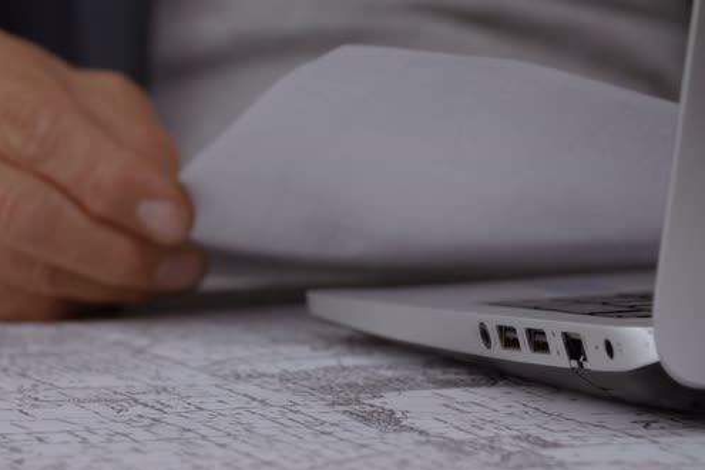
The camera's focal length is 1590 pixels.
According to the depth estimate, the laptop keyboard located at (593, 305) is 486 millimeters from the camera.
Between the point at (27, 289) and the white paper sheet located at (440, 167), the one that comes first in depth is the white paper sheet located at (440, 167).
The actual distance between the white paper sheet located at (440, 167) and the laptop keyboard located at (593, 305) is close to 97 millimeters.
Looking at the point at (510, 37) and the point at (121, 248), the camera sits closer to the point at (510, 37).
